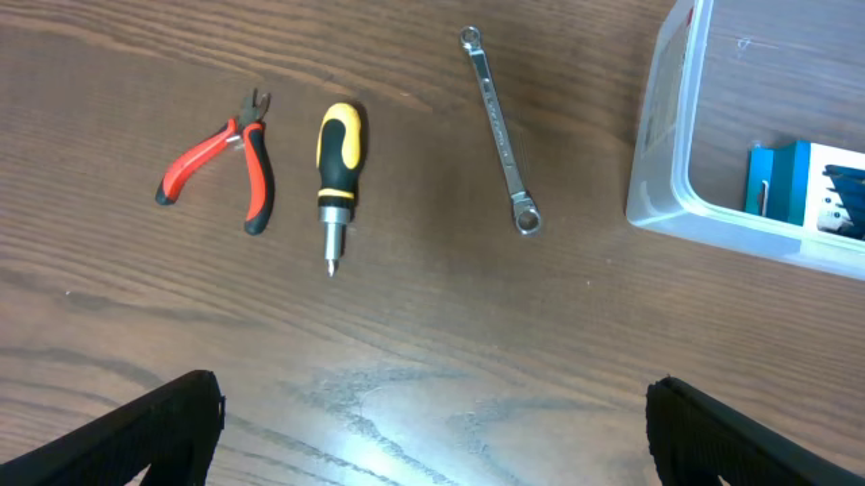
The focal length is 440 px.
how long is the yellow-and-black screwdriver at (338, 161) actually, not in the image
(Unit: centimetres) Just the number. Answer: 11.0
Find the real distance, not the image one, between the slim metal wrench at (527, 216) and the yellow-and-black screwdriver at (338, 161). (Unit: centimetres) Just the number. Answer: 13.8
Width across the yellow-and-black screwdriver at (338, 161), please. (Unit: centimetres) Just the number. Answer: 2.4
i need the depth for the yellow-and-black screwdriver at (338, 161)
(Unit: centimetres) Just the number. Answer: 30.0
